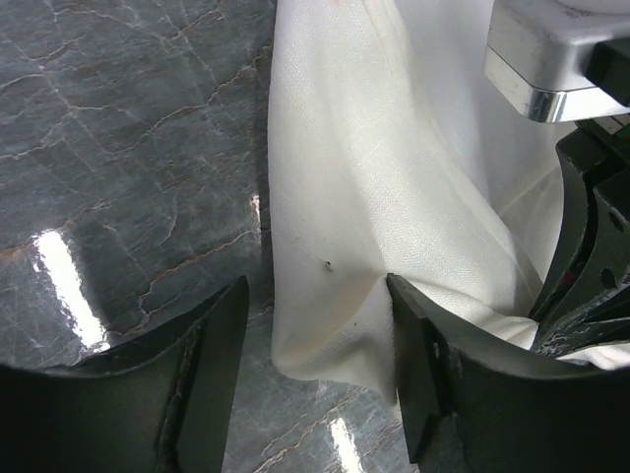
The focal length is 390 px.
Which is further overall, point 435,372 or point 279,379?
point 279,379

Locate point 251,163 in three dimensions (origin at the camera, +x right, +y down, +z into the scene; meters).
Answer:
(-0.027, -0.029, 0.152)

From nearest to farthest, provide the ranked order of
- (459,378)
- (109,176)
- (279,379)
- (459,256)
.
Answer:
(459,378) → (109,176) → (279,379) → (459,256)

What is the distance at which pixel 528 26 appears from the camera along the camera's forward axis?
0.10 metres

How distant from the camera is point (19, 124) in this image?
0.392 feet

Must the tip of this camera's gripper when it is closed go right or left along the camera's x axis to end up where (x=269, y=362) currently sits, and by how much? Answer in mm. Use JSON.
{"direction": "left", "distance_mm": 20}

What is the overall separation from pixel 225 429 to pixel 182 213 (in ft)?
0.25

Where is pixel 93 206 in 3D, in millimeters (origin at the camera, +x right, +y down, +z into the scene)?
(-77, -11, 130)

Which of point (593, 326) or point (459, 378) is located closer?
point (459, 378)

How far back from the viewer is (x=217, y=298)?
0.12m

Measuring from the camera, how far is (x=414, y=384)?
0.342ft

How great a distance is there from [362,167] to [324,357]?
0.08m

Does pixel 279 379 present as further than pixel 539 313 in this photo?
No

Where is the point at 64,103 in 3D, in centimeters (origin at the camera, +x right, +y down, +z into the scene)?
(-8.3, -4.4, 12.4)

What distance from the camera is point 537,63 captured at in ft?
0.31

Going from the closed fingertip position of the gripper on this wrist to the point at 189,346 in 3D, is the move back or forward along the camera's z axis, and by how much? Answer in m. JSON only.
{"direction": "back", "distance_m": 0.064}

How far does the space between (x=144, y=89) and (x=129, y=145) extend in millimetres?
20

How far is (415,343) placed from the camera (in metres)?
0.10

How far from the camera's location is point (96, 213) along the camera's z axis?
5.14 inches

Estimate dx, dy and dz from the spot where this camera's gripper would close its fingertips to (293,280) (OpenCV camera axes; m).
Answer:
(-0.009, -0.001, 0.007)

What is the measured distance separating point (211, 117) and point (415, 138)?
8.9 cm

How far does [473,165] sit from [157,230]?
0.15 meters

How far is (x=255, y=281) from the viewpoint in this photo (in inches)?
6.14

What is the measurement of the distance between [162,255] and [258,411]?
76 millimetres

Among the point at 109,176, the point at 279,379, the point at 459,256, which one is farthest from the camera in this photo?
the point at 459,256

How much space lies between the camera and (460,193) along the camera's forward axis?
18.6 centimetres

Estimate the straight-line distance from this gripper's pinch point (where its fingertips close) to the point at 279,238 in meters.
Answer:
0.02
